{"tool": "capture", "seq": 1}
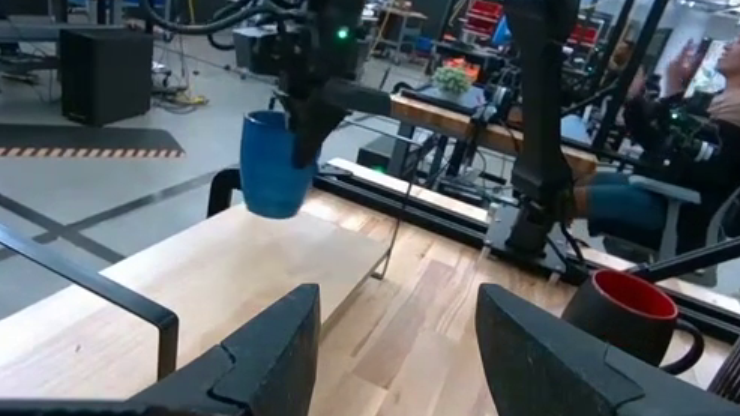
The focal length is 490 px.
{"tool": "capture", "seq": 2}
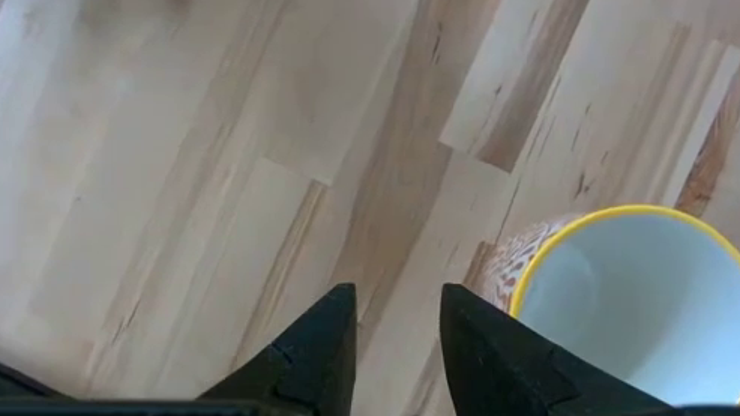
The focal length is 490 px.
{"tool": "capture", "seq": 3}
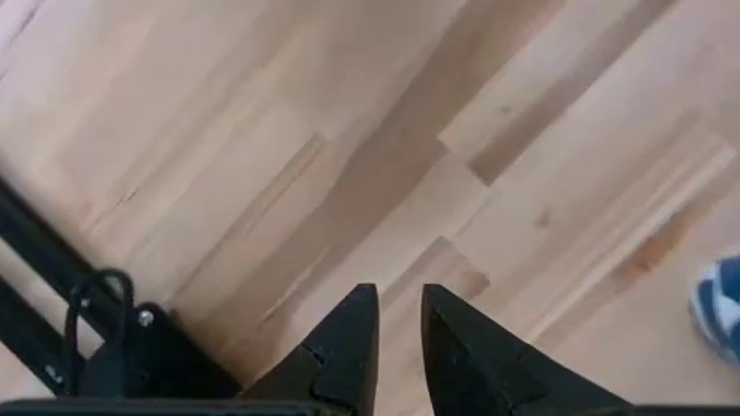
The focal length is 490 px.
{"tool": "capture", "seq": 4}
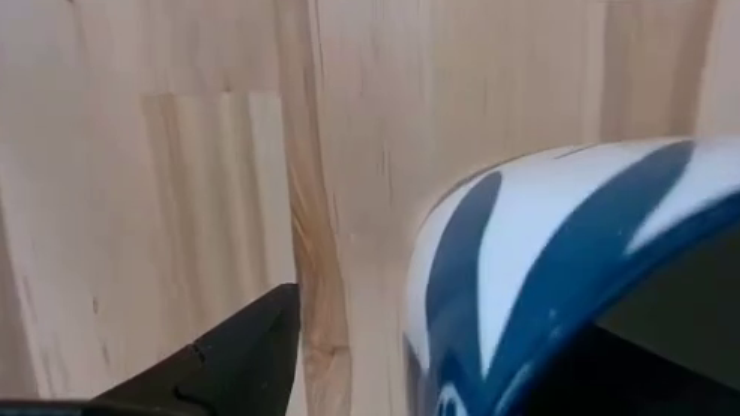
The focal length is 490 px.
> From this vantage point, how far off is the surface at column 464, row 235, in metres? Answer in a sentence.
I'd estimate 0.08 m.
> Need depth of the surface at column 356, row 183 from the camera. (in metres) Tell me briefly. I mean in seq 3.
Somewhere near 0.30 m.
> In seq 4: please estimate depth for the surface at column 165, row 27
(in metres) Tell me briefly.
Estimated at 0.14 m.
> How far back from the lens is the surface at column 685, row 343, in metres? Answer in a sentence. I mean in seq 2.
Its depth is about 0.19 m.
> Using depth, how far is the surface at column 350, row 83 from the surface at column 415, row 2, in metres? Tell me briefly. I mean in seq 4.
Straight line: 0.03 m.
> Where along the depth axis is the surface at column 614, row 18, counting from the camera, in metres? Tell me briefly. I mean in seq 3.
0.28 m.
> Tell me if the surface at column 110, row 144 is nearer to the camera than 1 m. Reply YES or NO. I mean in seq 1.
NO.
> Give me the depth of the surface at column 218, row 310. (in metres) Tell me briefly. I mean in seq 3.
Somewhere near 0.32 m.
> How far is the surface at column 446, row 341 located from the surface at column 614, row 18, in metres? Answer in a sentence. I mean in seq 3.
I get 0.27 m.
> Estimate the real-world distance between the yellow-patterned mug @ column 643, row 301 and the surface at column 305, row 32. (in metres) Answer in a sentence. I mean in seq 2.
They're about 0.24 m apart.
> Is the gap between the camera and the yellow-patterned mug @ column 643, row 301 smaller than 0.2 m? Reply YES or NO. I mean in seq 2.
NO.
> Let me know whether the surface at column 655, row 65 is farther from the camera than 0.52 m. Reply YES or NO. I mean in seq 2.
NO.
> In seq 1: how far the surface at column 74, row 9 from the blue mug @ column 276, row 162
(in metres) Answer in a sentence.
I'd say 4.07 m.
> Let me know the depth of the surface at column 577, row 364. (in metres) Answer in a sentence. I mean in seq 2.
The surface at column 577, row 364 sits about 0.07 m away.
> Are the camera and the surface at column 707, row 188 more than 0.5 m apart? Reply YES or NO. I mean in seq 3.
NO.
